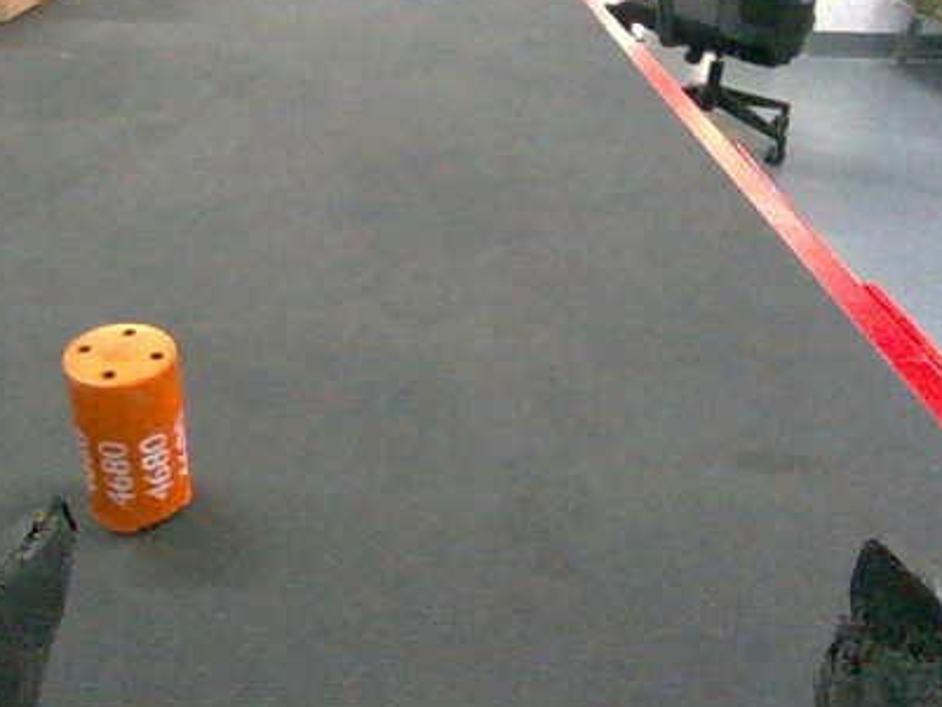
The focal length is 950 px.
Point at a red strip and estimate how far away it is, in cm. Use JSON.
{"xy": [917, 367], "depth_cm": 54.8}
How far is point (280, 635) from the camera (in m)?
0.365
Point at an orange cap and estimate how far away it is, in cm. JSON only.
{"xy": [128, 426], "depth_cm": 37.7}
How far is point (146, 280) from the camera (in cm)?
61.0
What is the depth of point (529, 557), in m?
0.402
